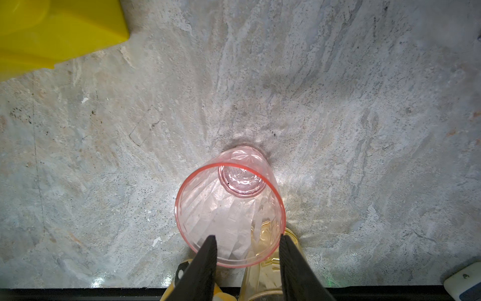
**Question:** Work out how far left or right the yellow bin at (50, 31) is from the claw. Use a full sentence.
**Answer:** The left/right gap between the gripper fingers and the yellow bin at (50, 31) measures 153 millimetres to the left.

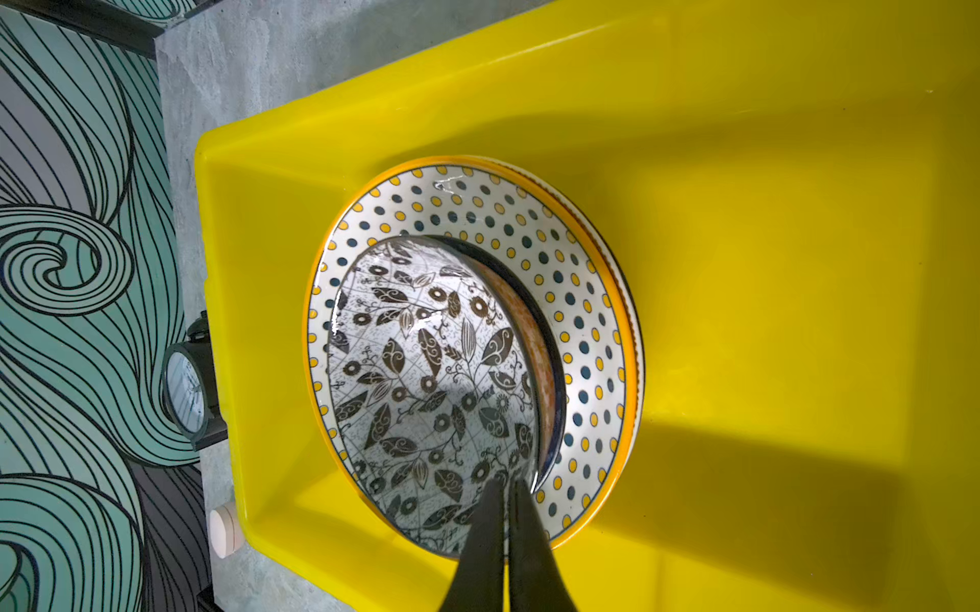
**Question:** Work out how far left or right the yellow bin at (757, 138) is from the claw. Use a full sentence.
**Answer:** The left/right gap between the gripper fingers and the yellow bin at (757, 138) measures 117 millimetres to the right.

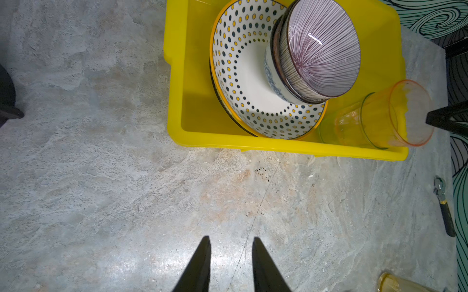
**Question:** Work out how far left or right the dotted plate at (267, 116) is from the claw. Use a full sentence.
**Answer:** The left/right gap between the gripper fingers and the dotted plate at (267, 116) measures 60 millimetres to the right.

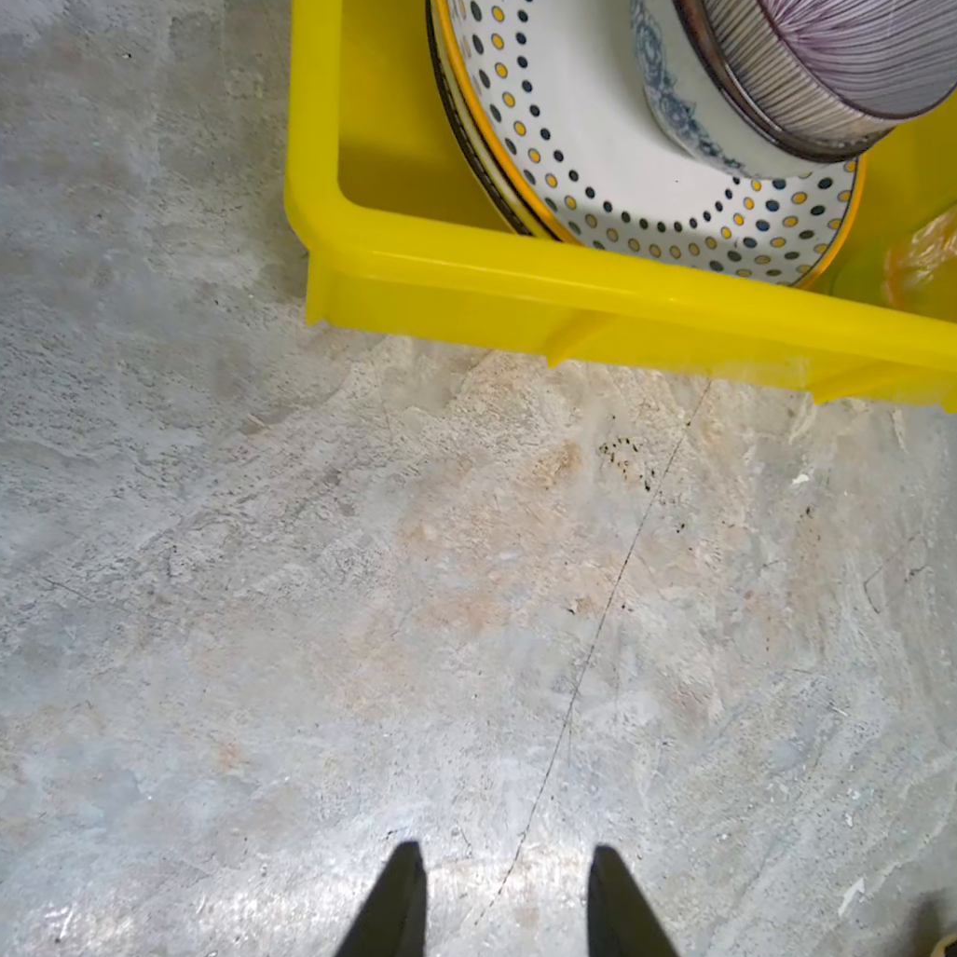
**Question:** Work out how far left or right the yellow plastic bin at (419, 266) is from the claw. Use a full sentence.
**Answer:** The left/right gap between the gripper fingers and the yellow plastic bin at (419, 266) measures 20 millimetres to the left.

